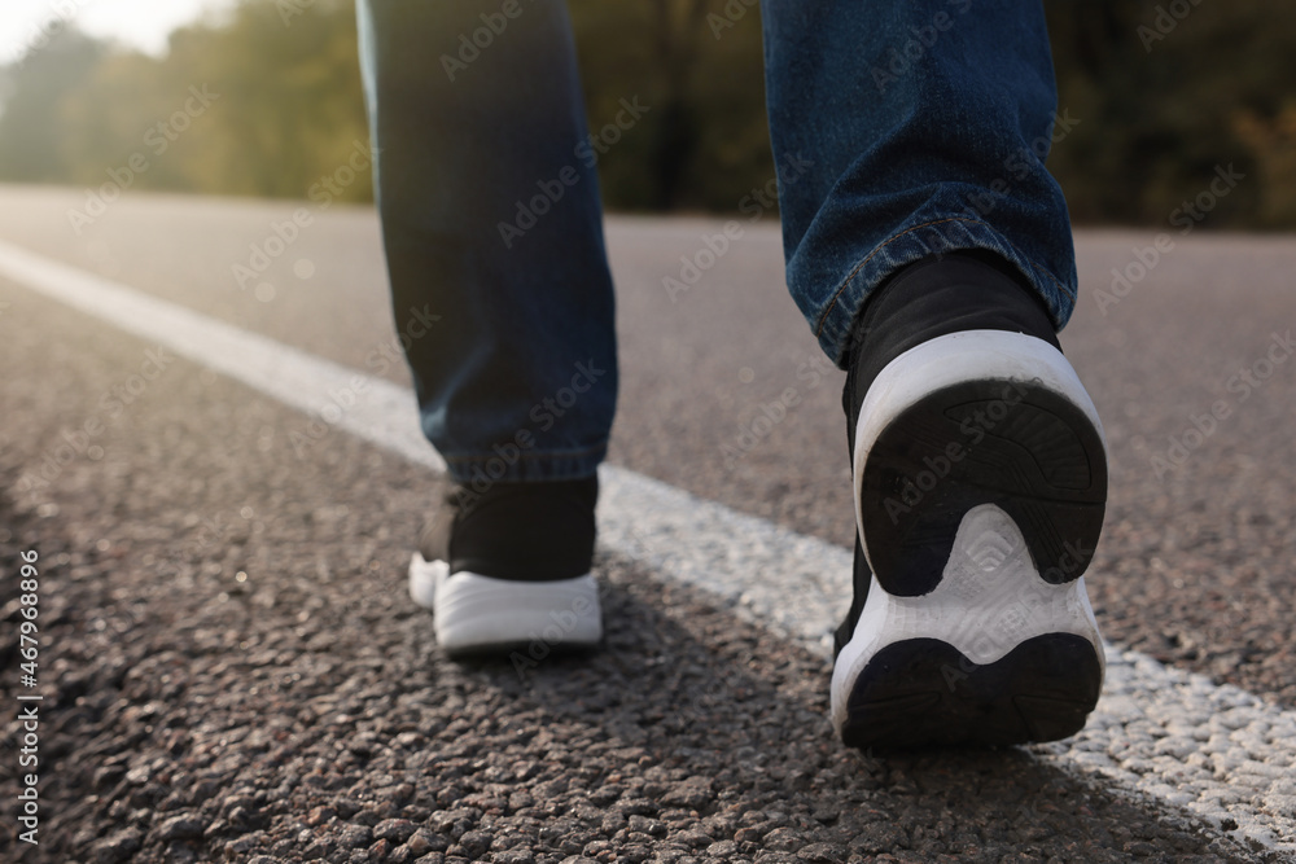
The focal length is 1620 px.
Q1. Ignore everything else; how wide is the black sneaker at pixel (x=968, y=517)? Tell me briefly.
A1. It's about 11.3cm across.

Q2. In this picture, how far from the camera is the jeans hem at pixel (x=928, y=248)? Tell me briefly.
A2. I'd estimate 76.2cm.

